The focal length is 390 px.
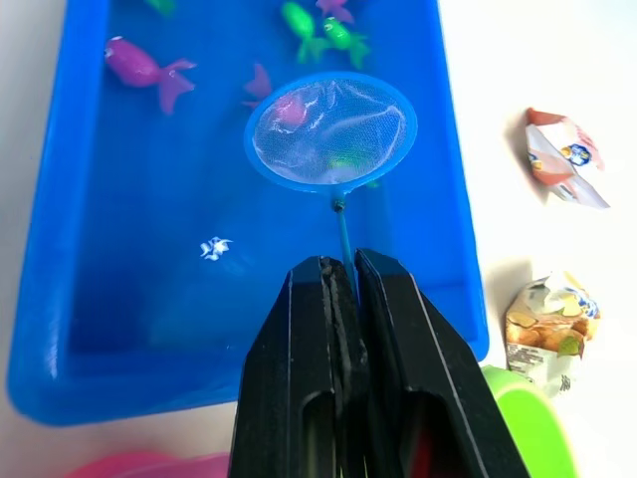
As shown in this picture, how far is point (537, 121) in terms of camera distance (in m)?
0.436

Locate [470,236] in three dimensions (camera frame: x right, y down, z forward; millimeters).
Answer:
(78, 1, 202)

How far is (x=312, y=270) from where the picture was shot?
8.0 cm

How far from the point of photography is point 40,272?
9.4 cm

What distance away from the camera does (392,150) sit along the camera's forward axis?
0.558 ft

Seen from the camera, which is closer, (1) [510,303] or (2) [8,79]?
(2) [8,79]

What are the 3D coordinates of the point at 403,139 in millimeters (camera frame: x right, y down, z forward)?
(37, -42, 171)

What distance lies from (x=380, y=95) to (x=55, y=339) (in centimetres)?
15.4

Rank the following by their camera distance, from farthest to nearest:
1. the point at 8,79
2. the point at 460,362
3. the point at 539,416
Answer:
the point at 539,416, the point at 8,79, the point at 460,362

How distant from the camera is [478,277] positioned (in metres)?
0.201

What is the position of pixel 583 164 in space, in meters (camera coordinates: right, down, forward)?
(0.278, -0.074, 0.404)

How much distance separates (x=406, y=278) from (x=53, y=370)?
0.087m

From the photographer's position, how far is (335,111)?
179mm

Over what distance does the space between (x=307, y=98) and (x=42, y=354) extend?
141mm

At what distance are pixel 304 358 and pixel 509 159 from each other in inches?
17.35

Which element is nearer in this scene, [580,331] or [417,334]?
[417,334]

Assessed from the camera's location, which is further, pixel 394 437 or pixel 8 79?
pixel 8 79

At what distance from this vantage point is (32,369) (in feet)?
0.297

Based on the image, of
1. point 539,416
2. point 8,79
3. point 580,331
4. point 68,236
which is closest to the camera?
point 68,236

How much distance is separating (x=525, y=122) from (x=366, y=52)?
1.007 feet

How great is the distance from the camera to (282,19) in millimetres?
247

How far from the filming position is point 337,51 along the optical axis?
0.260 meters

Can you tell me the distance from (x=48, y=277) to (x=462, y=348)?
9.7 cm
